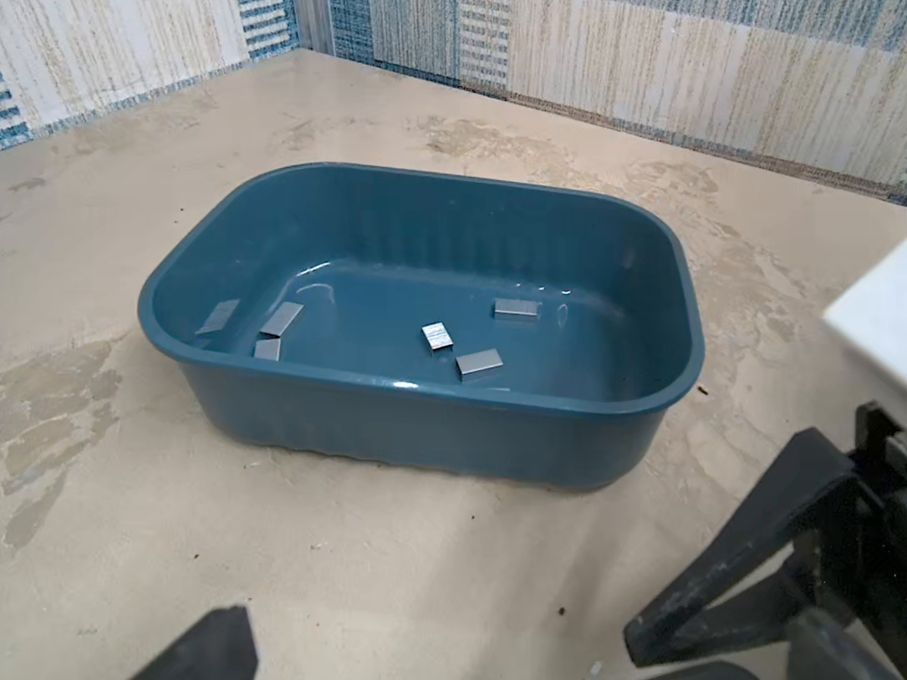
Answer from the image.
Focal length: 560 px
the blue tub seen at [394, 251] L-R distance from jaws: Left 0.074m.
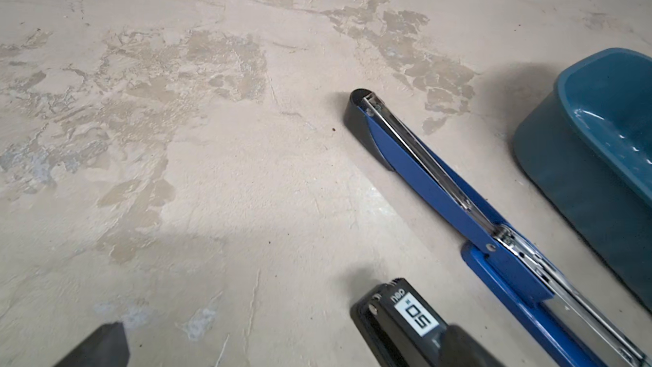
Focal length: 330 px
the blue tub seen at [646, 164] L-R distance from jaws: Right 0.359m.
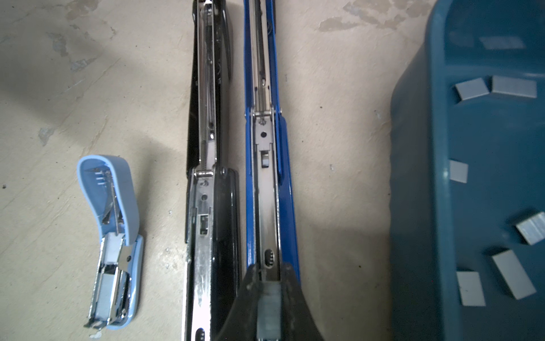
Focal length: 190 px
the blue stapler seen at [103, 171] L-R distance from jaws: Left 0.107m.
